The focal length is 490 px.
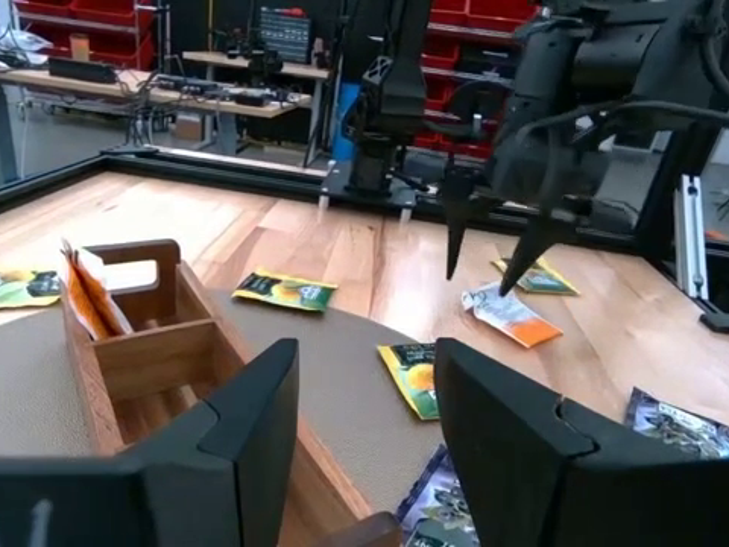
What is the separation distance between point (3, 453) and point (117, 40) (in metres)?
4.362

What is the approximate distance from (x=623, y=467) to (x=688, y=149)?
662 millimetres

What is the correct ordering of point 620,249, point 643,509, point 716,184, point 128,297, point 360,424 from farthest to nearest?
point 716,184 > point 620,249 > point 128,297 > point 360,424 > point 643,509

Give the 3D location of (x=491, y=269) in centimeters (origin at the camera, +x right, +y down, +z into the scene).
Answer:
(13.3, -0.4, 53.3)

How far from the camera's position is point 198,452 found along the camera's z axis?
0.193 feet

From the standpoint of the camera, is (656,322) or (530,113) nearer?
(530,113)

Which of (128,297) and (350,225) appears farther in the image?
(350,225)

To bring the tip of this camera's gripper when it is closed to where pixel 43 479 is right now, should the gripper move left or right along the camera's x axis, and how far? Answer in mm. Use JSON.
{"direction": "left", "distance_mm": 24}

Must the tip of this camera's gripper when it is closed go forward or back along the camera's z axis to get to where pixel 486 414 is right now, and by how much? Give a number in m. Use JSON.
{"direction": "back", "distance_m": 0.030}

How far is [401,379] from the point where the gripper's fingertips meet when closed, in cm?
21.8

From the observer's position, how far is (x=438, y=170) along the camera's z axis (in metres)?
0.402

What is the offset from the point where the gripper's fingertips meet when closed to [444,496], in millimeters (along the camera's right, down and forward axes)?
(37, 88, 131)

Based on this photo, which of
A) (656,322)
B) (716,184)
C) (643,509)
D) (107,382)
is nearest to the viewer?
(643,509)

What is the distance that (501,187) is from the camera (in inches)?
14.40

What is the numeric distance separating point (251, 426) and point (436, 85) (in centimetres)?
390.9

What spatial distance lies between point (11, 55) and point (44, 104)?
1.887 m

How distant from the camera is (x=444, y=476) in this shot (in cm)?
25.5

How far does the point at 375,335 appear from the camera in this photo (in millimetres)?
374

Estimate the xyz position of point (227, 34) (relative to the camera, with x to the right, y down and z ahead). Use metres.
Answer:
(-1.042, -1.810, 3.646)

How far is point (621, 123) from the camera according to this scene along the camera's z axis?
1.091 feet

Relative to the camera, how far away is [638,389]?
1.176 feet

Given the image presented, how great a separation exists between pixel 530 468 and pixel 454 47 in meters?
4.035

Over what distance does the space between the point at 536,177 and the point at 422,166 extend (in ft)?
0.321

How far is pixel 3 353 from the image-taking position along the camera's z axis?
0.283 m

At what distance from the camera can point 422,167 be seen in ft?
1.350

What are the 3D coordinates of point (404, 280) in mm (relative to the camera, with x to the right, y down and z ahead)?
(37, 7, 476)
